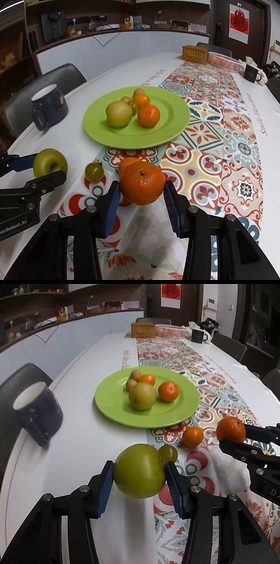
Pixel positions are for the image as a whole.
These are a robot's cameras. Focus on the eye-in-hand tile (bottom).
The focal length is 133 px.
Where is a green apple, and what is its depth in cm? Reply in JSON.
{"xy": [140, 470], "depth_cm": 9.3}
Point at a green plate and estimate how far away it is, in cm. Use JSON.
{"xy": [171, 415], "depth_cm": 22.0}
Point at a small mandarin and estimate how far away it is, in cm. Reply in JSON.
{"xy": [192, 436], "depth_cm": 18.1}
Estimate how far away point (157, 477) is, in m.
0.095
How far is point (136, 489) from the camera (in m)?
0.092
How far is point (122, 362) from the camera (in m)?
0.420
